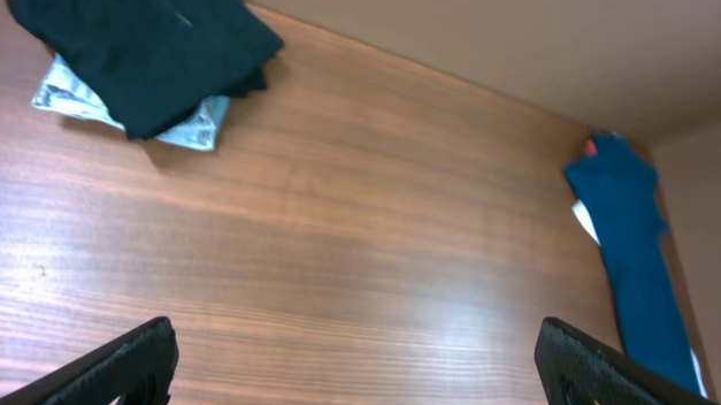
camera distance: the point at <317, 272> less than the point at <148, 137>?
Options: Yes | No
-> No
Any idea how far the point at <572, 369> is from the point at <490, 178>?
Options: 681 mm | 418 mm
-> 681 mm
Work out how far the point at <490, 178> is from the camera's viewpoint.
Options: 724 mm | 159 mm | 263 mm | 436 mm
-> 724 mm
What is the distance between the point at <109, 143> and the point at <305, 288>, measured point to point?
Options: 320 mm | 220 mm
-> 320 mm
